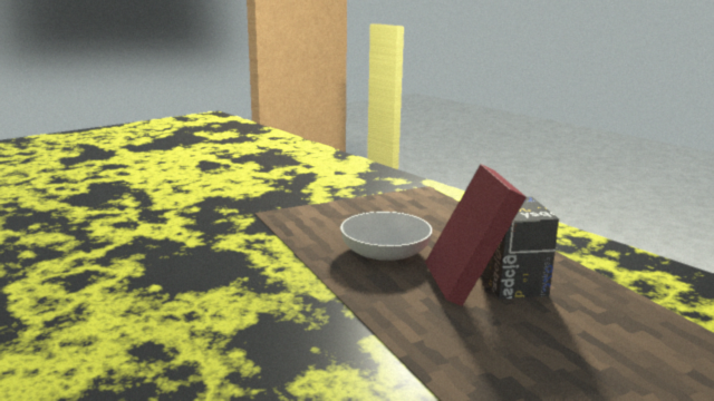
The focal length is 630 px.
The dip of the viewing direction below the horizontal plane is 20 deg.
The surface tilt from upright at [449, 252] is 26 deg.
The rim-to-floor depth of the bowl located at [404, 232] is 2.9cm.
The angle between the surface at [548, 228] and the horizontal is 90 deg.
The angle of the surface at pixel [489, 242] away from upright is 0 deg.
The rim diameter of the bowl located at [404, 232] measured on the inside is 10.9cm.
